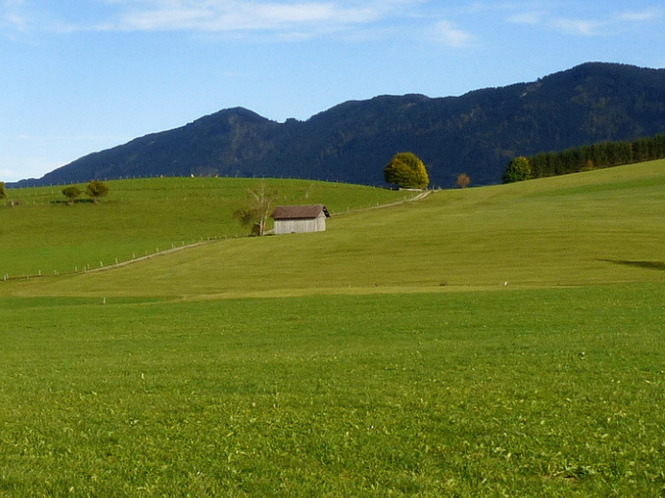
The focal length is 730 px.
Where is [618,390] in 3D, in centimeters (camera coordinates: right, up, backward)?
(587, -290, -1523)

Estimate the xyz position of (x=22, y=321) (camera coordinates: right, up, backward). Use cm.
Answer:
(-1795, -424, -4204)

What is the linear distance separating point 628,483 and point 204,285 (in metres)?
58.5

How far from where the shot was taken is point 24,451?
12.2 metres

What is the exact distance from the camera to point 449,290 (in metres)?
49.6

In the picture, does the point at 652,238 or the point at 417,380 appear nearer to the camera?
the point at 417,380

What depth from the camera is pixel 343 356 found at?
22.0 meters

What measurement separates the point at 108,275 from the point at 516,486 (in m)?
73.2

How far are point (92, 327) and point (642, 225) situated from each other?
61.7 meters

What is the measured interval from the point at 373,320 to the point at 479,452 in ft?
74.2

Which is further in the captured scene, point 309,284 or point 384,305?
point 309,284

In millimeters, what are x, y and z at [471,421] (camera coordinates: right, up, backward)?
(2443, -3048, -12988)

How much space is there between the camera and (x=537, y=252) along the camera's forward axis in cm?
6815

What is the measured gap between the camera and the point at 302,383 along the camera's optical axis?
17.2 meters

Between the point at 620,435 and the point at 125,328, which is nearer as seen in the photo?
the point at 620,435

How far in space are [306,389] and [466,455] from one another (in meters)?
5.89

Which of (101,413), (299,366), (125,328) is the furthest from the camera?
(125,328)

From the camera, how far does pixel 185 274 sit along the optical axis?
7444cm

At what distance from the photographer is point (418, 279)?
6083cm

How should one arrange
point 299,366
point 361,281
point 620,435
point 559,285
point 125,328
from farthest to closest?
point 361,281 → point 559,285 → point 125,328 → point 299,366 → point 620,435

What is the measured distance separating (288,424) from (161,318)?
2761 cm

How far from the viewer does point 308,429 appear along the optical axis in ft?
42.4

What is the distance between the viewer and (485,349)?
2203 cm
